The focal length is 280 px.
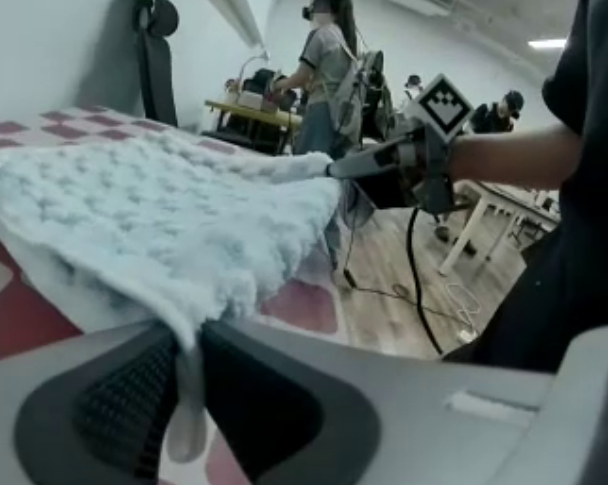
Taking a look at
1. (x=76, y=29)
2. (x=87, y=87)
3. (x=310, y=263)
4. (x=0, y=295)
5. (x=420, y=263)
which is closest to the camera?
(x=0, y=295)

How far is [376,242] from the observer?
249.6 centimetres

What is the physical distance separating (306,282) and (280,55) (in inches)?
188.67

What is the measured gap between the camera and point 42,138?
30.4 cm

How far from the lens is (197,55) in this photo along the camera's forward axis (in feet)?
4.67

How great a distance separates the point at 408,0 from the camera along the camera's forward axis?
3859 mm

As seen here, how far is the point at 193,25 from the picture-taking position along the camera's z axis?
1182mm

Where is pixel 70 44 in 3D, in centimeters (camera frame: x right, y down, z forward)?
(-53.4, -48.3, 41.8)

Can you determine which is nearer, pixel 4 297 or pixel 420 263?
pixel 4 297

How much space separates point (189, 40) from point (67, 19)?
103.3 centimetres

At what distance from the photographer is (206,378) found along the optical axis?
105 mm

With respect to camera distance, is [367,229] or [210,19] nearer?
[210,19]

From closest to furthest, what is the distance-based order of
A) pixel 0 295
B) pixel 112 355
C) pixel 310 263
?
pixel 112 355
pixel 0 295
pixel 310 263

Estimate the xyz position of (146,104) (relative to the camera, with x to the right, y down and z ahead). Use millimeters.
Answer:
(-417, -382, 640)

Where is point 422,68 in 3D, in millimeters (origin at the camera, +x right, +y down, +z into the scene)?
(2186, -2717, 4471)

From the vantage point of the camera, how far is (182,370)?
101 millimetres

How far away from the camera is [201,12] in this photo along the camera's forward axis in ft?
3.98

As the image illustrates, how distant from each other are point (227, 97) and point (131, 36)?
0.88 m

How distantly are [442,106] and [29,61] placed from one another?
0.75 meters

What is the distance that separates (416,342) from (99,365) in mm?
1763

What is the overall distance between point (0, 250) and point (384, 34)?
5.49 m

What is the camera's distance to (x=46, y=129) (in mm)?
336
